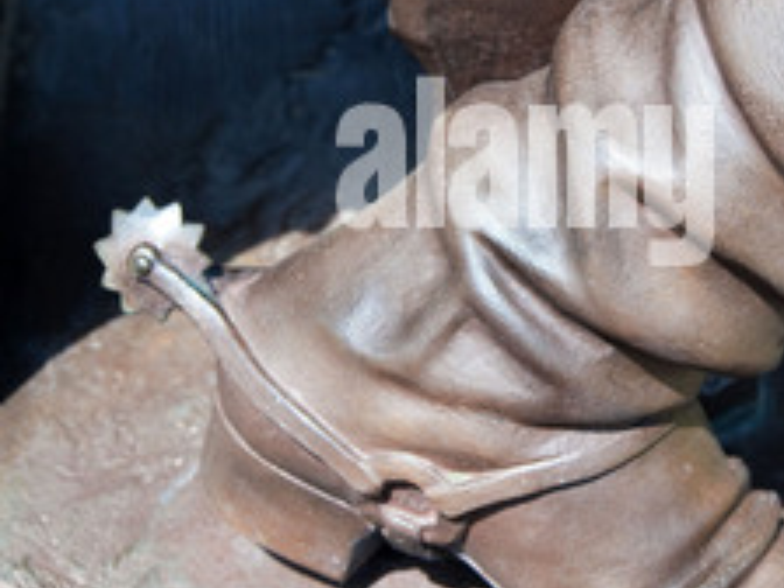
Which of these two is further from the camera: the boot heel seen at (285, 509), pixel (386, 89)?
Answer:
Pixel (386, 89) is farther.
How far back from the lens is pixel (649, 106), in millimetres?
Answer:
About 1103 mm from the camera.
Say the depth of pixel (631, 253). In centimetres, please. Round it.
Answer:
110 cm, roughly.
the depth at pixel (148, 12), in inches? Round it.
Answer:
It's 58 in away.
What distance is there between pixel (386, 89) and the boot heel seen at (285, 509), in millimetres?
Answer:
280 mm
